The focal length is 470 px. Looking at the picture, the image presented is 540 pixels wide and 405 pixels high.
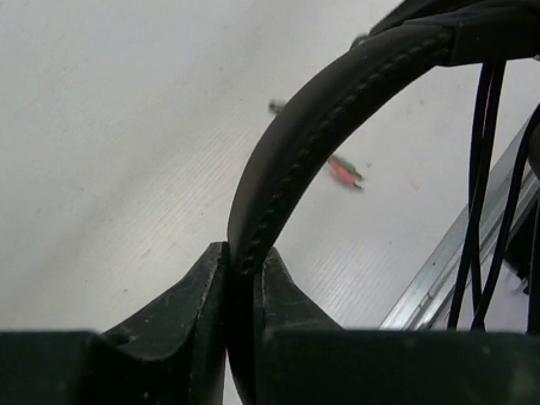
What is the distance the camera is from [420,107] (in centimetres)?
51.1

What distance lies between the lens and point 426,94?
0.516 m

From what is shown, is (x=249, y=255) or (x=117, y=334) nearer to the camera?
(x=117, y=334)

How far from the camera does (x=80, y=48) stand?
0.448 metres

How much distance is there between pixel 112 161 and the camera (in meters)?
0.431

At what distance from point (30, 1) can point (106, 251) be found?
258 millimetres

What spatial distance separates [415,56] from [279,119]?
35 mm

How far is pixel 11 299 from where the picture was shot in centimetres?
38.8

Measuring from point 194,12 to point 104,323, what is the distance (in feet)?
1.046

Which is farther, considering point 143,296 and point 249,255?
point 143,296

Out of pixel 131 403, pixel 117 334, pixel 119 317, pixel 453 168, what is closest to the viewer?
pixel 131 403

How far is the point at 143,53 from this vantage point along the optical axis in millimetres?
460

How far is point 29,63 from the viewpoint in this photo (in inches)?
17.11

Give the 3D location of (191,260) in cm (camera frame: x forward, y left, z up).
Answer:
(42.6, 7.2, -5.3)

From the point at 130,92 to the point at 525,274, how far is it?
0.440 meters

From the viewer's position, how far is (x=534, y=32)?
112 millimetres

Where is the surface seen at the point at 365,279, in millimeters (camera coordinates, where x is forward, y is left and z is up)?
(456, -92, -75)

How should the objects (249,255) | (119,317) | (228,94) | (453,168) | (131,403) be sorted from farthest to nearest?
(453,168), (228,94), (119,317), (249,255), (131,403)

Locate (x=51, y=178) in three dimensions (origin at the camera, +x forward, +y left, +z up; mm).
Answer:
(416, 197, 22)

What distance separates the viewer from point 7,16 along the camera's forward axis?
440 millimetres

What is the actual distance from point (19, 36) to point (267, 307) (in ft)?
1.502

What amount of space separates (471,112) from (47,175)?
0.445 meters

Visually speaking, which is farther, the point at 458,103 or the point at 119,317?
the point at 458,103
